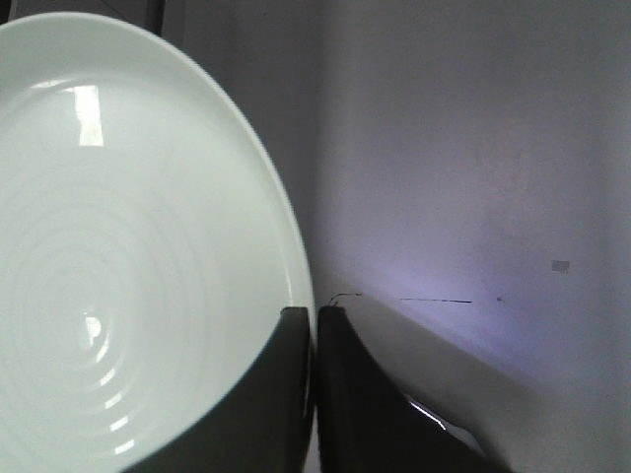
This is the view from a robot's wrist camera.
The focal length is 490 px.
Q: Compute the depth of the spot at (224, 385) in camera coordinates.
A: I'd say 15 centimetres.
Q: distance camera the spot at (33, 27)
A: Roughly 10 centimetres.
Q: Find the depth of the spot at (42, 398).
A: Around 17 centimetres.
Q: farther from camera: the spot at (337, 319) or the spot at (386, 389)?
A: the spot at (337, 319)
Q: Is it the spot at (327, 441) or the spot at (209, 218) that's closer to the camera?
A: The closer one is the spot at (327, 441).
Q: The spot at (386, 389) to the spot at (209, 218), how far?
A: About 8 centimetres, straight-line.
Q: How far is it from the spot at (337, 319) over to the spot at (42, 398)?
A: ~13 centimetres
